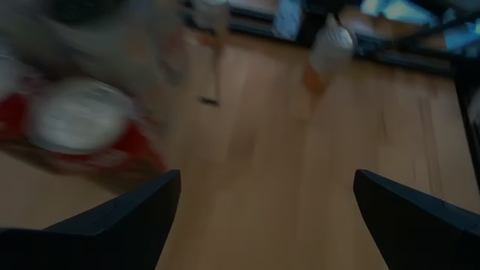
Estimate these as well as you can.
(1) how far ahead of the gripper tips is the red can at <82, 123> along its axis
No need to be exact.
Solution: About 2 inches
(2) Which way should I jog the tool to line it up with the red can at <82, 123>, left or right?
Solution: Left
